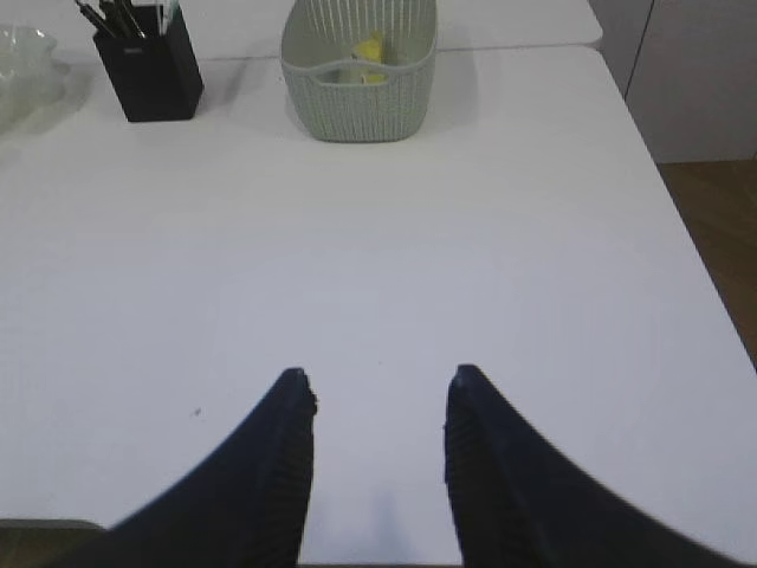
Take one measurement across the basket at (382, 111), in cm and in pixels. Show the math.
True span ≈ 14.4 cm
Edges: (283, 71), (433, 71)
Span in pixels = 433 - 283 = 150 px
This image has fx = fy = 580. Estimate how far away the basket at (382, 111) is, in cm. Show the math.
Depth = focal length · true span / span in pixels = 580 · 14.4 / 150 = 55.7 cm
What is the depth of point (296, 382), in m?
0.11
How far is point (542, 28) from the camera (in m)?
0.75
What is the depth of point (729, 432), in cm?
37.9
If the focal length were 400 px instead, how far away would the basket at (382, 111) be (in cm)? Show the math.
Depth = focal length · true span / span in pixels = 400 · 14.4 / 150 = 38.4 cm
